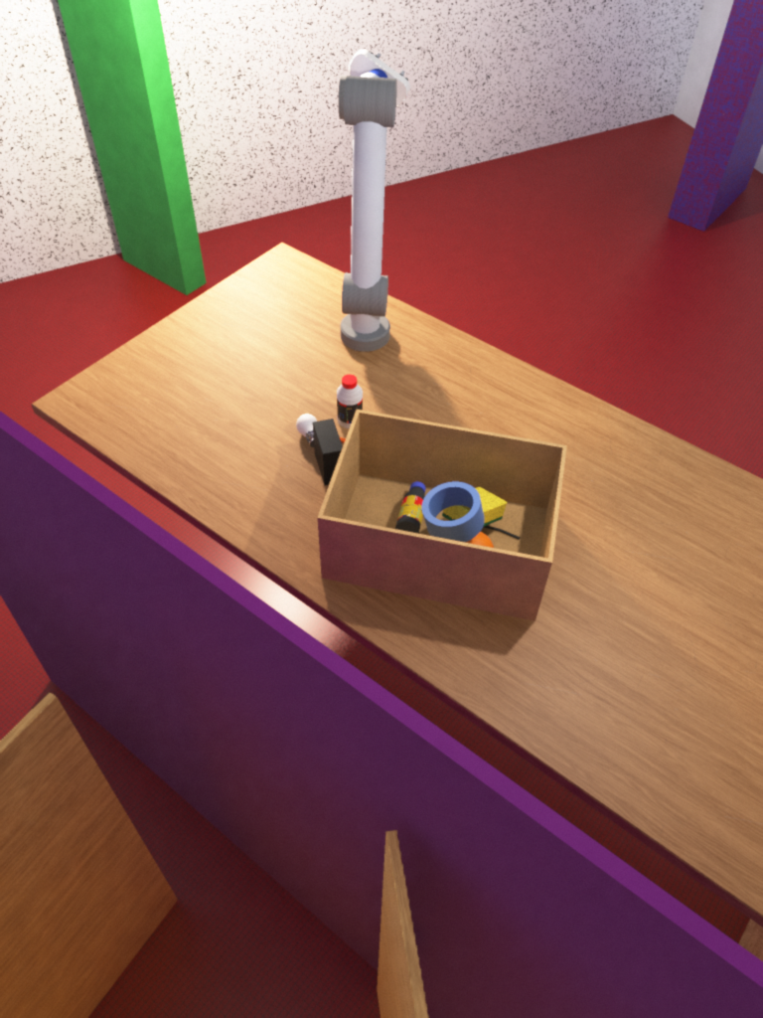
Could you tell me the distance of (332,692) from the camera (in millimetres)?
980

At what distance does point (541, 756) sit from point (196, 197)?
119.27 inches

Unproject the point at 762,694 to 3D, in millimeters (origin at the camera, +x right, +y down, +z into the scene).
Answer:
(616, 300, 1369)

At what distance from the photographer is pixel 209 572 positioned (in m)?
1.02

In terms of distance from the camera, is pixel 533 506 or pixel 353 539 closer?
pixel 353 539

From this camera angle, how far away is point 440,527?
1.39 metres

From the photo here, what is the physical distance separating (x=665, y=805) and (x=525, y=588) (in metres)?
0.38

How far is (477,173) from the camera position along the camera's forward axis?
4.07 meters

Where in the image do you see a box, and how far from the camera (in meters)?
(326,447), 1.581 meters

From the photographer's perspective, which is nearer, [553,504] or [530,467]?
[553,504]

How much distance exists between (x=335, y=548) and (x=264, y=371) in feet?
1.93

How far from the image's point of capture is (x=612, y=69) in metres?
4.11

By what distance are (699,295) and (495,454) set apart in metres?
2.37

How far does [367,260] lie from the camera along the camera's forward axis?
1.76 meters

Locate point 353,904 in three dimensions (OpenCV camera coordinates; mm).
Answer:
(-54, 751, 1610)

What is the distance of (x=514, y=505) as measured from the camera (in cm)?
161.2

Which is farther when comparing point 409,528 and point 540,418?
point 540,418

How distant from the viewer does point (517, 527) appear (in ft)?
5.18
